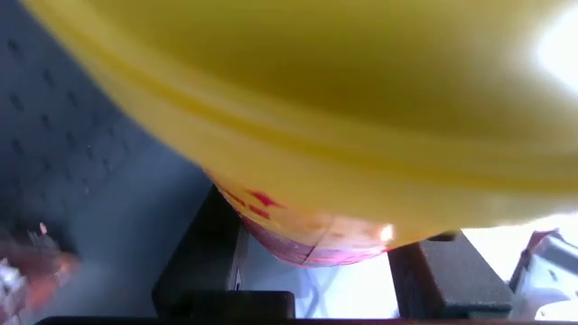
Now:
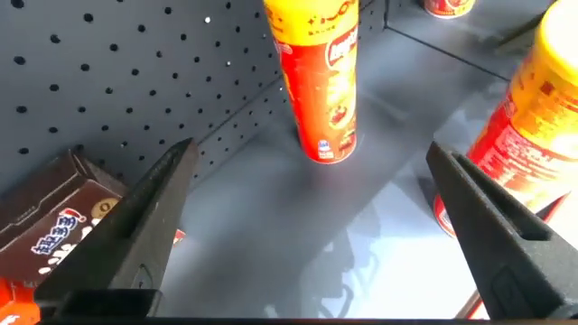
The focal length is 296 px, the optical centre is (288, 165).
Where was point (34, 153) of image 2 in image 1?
out of view
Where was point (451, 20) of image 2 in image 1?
out of view
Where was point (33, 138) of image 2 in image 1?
out of view
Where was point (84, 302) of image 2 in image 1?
on the gripper
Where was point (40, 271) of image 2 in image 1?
out of view
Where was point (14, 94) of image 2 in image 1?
out of view
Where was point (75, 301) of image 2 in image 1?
on the gripper
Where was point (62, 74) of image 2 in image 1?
out of view
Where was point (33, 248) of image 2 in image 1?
out of view
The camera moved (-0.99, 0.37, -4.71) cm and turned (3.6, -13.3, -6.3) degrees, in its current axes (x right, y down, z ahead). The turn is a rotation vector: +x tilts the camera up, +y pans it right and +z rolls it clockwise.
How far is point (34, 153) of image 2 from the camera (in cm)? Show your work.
Match in image 1: out of view, so can't triangulate
Estimated depth ≈ 22.3 cm
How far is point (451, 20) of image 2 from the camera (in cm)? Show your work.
Match in image 1: out of view, so can't triangulate
Estimated depth ≈ 44.3 cm
